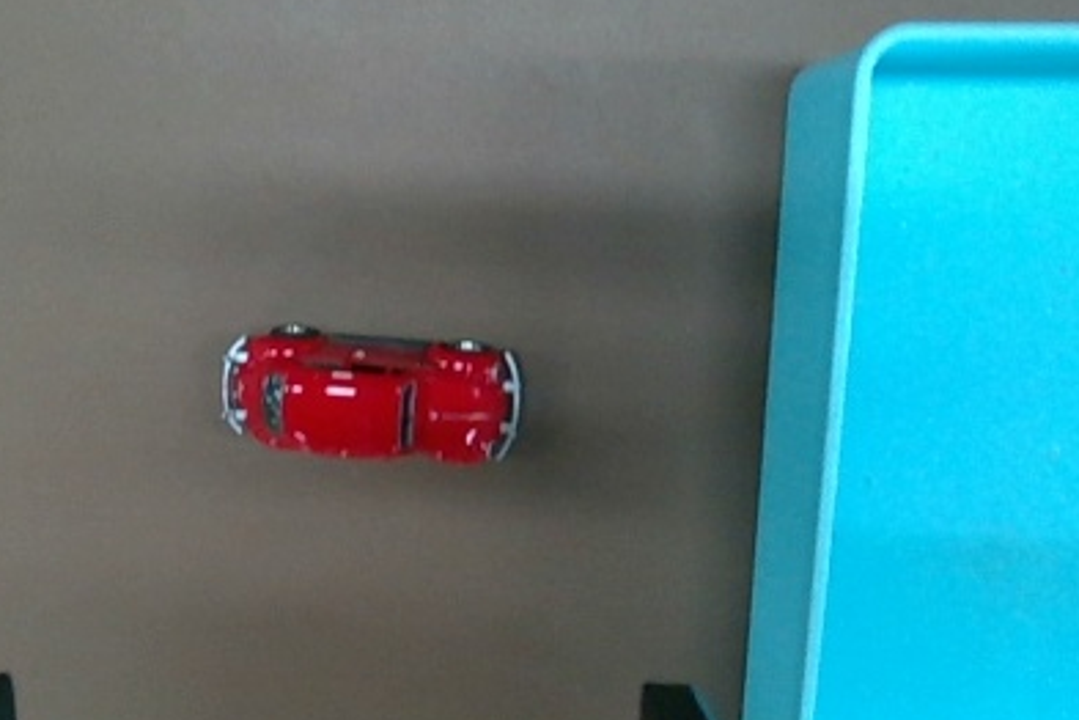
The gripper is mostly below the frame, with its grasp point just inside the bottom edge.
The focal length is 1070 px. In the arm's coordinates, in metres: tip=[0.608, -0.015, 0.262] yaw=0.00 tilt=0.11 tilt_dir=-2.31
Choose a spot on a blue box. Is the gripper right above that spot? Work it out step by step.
Blue box: pixel (1014, 636)
Going straight down, the gripper lands at: (420, 351)
Gap right in the image ≈ 0.244 m
Gap up in the image ≈ -0.126 m
Image right, in the arm's axes = (cos(yaw), sin(yaw)) = (cos(0.00), sin(0.00)) = (1.000, 0.000)
Image up, in the arm's axes = (-sin(yaw), cos(yaw)) = (0.000, 1.000)
Move = gap right · image right + gap up · image up = 0.244 · (1.000, 0.000) + (-0.126) · (0.000, 1.000) = (0.244, -0.126) m
New position = tip + move = (0.608, -0.015) + (0.244, -0.126) = (0.852, -0.141) m
Distance to move = √(0.244² + (-0.126)²) = 0.275 m
Lined up (within 0.02 m)? 0.275 ≥ 0.02, so no
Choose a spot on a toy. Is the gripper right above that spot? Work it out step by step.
Toy: pixel (330, 394)
Going straight down, the gripper lands at: (420, 351)
Gap right in the image ≈ -0.032 m
Gap up in the image ≈ -0.012 m
Image right, in the arm's axes = (cos(yaw), sin(yaw)) = (cos(0.00), sin(0.00)) = (1.000, 0.000)
Image up, in the arm's axes = (-sin(yaw), cos(yaw)) = (0.000, 1.000)
Move = gap right · image right + gap up · image up = -0.032 · (1.000, 0.000) + (-0.012) · (0.000, 1.000) = (-0.032, -0.012) m
New position = tip + move = (0.608, -0.015) + (-0.032, -0.012) = (0.576, -0.027) m
Distance to move = √((-0.032)² + (-0.012)²) = 0.034 m
Lined up (within 0.02 m)? 0.034 ≥ 0.02, so no
